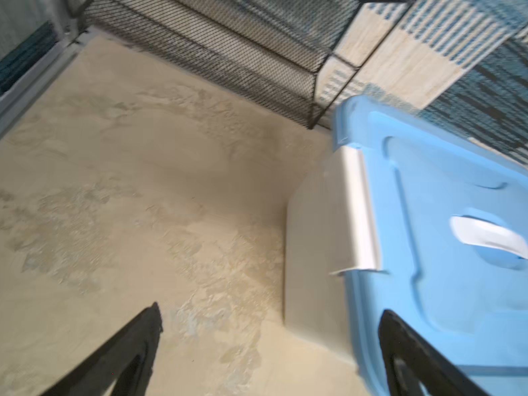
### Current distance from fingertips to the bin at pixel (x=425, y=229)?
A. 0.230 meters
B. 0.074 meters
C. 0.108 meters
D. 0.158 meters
D.

